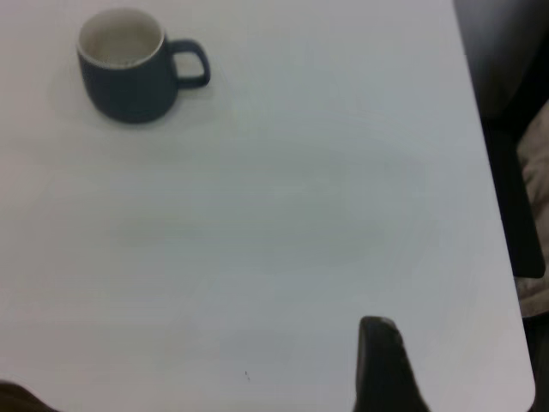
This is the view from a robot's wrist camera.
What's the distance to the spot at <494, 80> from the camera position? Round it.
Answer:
38 inches.
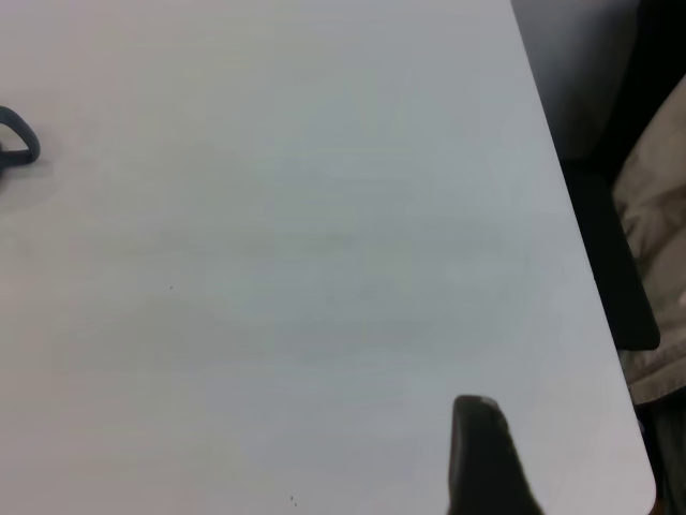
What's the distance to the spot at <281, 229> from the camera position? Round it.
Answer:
22 inches.
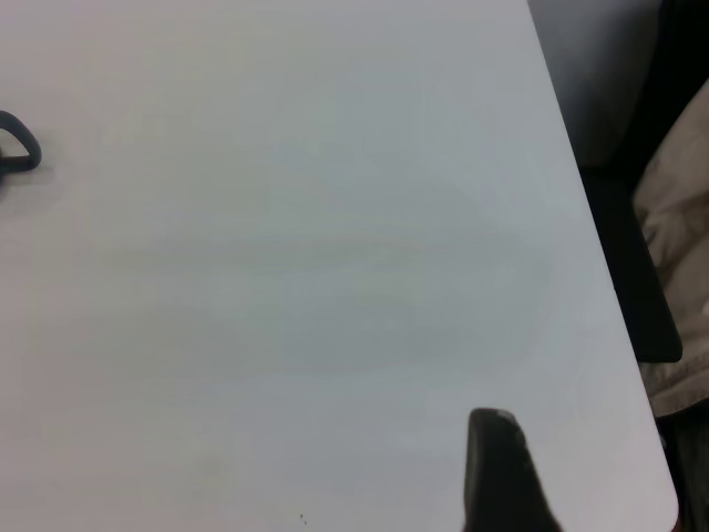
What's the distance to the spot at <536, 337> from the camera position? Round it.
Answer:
20 inches.
